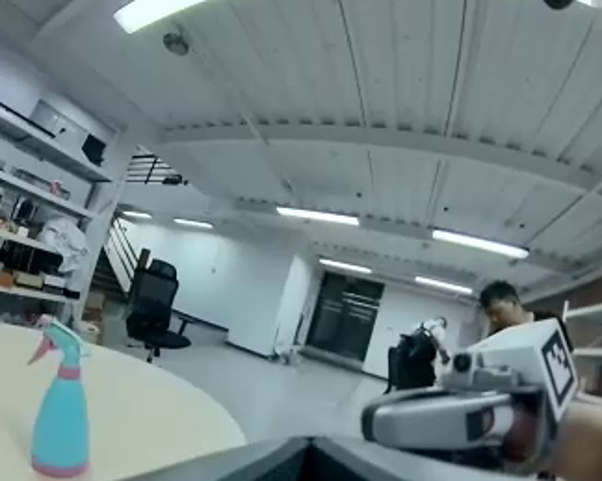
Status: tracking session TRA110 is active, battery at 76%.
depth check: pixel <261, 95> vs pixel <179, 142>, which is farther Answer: Pixel <179, 142>
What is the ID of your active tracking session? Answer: TRA110
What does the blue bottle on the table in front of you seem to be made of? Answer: It seems to be made of plastic.
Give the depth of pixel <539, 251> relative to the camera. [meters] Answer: 3.50 m
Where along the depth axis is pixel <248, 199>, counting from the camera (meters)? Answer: 5.12 m
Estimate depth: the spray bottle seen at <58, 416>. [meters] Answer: 0.23 m
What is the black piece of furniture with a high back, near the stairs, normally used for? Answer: It is a chair, normally used for sitting on.
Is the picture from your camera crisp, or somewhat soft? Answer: It is somewhat soft, with little fine detail in the background.
